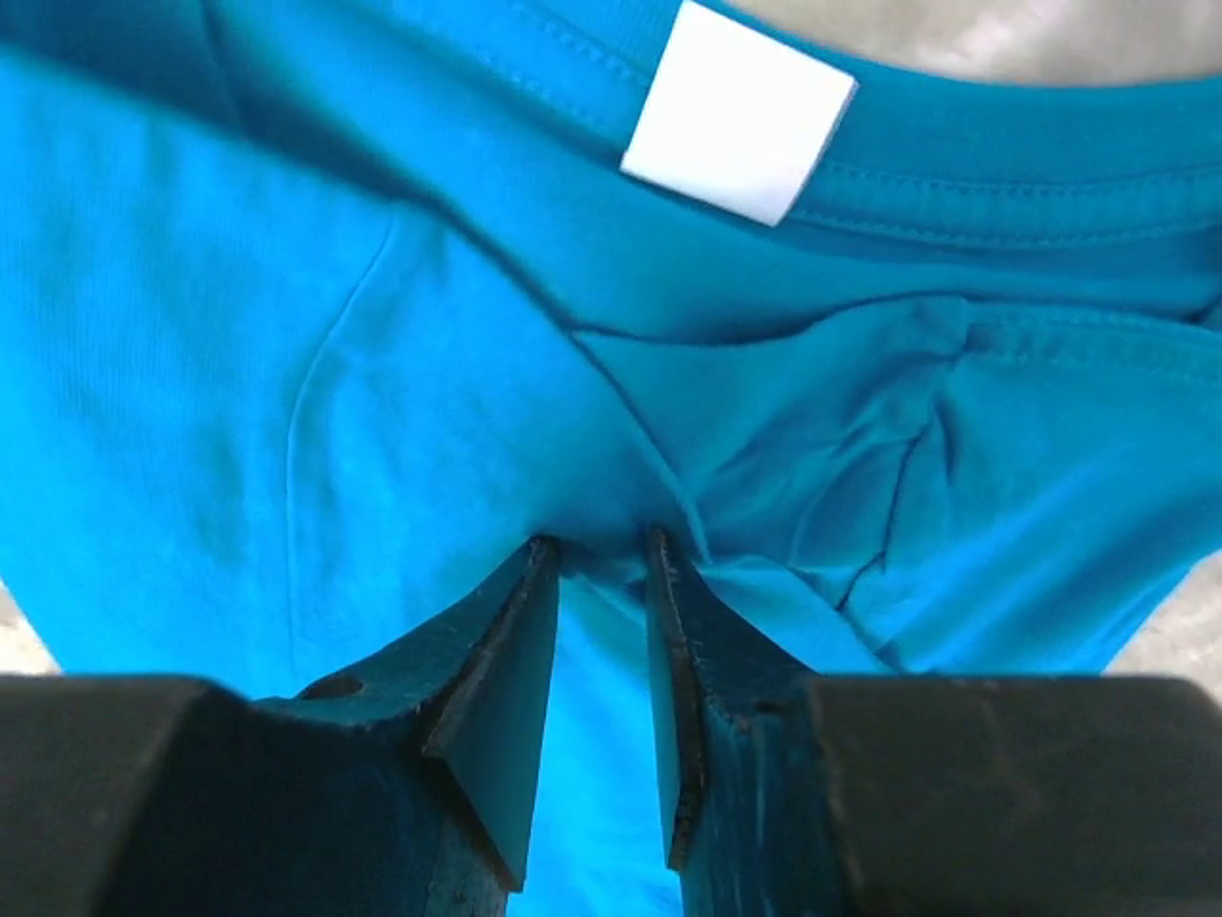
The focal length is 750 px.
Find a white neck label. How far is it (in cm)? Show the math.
Position in the image: (739, 115)
Edges: (653, 84), (818, 158)
Span in the image = sqrt((818 - 653)**2 + (158 - 84)**2) = 181 px
Real span ~ 2.7 cm
Depth = focal length * real span / span in the image = 750 * 2.7 / 181 = 11.2 cm
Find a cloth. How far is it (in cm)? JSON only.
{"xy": [354, 325], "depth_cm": 13.8}
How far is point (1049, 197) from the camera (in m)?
0.119
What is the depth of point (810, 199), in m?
0.121
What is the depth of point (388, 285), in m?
0.134
